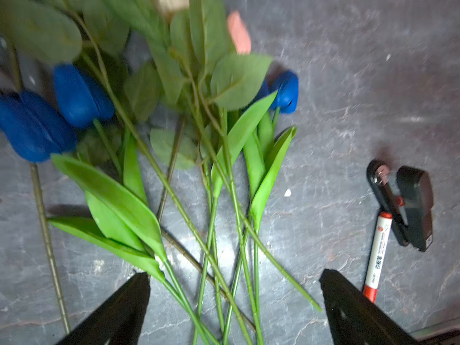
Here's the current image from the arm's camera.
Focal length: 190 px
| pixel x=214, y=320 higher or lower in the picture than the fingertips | lower |
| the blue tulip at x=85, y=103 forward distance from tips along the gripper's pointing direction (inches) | 3.1 |
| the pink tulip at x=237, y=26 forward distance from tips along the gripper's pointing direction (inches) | 5.9 |
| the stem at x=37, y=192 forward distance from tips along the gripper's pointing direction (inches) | 2.8 |
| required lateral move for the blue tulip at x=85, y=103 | left |
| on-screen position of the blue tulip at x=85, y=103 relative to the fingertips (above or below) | above |
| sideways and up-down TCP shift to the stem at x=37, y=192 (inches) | 6.4 to the left and 0.1 up |
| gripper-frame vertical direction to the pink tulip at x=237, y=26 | up |
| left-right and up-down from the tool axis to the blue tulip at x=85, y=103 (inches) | 4.1 to the left and 2.6 up |
